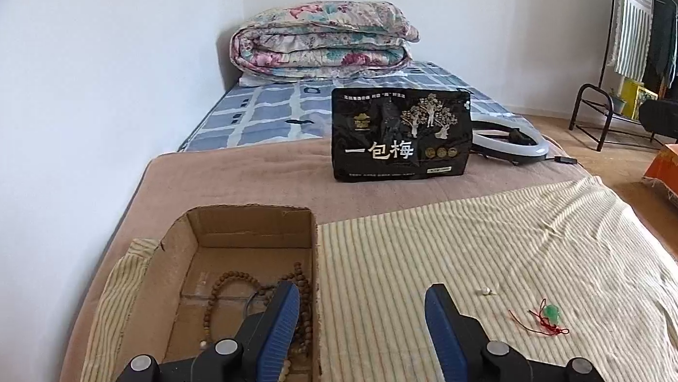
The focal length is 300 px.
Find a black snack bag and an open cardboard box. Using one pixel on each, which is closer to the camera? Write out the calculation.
Black snack bag: pixel (400, 135), depth ≈ 47.0 cm
Open cardboard box: pixel (305, 242), depth ≈ 35.5 cm
Depths: 35.5 < 47.0
Closer: open cardboard box
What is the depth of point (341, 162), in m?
0.475
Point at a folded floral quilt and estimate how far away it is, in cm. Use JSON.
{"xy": [319, 39], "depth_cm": 100.8}
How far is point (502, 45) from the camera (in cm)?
152.2
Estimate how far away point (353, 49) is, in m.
1.067
